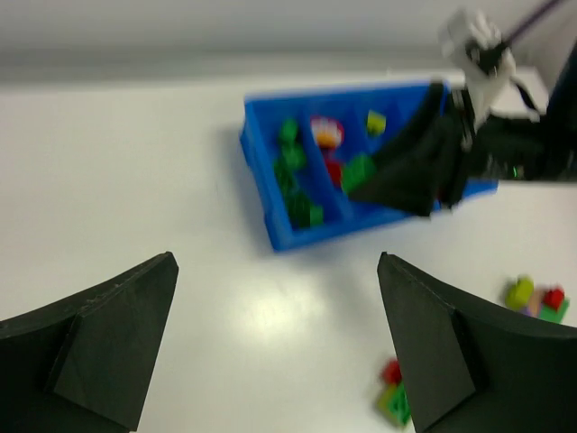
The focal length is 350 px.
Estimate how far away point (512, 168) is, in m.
0.288
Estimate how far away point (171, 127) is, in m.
0.487
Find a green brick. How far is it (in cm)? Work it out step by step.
Pixel: (361, 167)
Edges: (341, 183), (372, 160)
Apparent span = √((372 - 341)² + (183 - 160)²) = 39 px
Real span ≈ 3.8 cm
Depth = focal length × real span / apparent span = 350 × 3.8 / 39 = 34.1 cm
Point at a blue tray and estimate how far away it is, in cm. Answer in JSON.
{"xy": [347, 105], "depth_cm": 52.5}
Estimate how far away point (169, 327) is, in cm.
40.8
